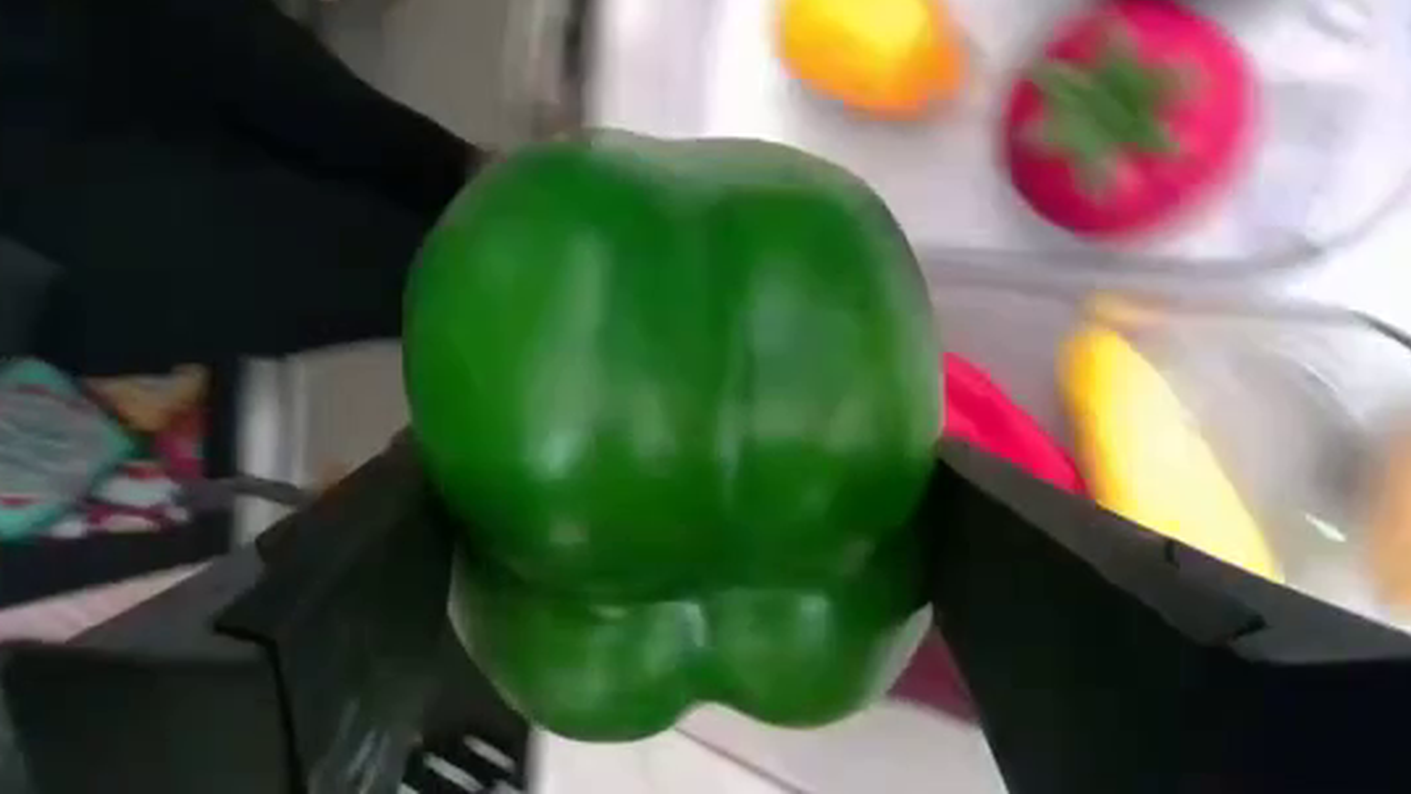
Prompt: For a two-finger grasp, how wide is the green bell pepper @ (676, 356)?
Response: Maybe 5.5 centimeters.

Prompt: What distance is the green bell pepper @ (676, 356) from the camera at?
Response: About 8.3 centimeters.

